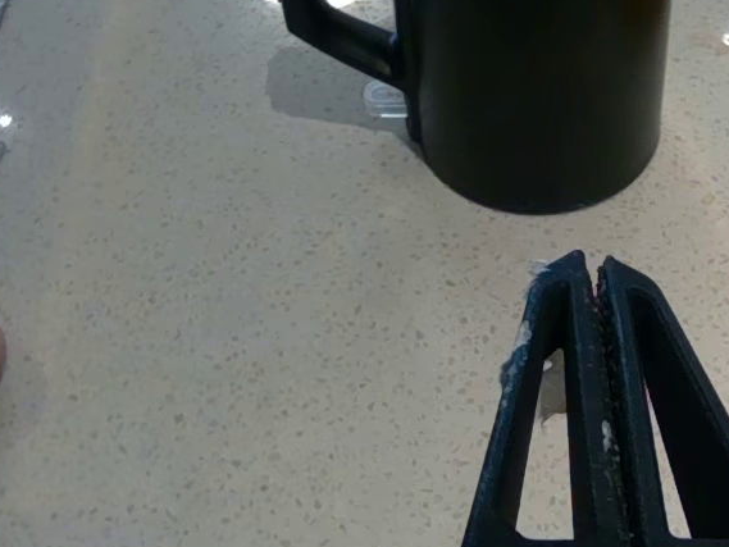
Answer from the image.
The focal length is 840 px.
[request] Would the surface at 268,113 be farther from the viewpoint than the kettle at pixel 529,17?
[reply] yes
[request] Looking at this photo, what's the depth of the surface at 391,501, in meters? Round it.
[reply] about 0.36 m
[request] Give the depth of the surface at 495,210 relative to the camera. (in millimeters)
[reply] about 441 mm
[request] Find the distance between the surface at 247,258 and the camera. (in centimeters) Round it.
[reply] about 45 cm
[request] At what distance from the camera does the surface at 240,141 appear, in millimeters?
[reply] about 493 mm
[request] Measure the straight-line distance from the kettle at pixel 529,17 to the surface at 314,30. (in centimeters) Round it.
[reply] about 12 cm
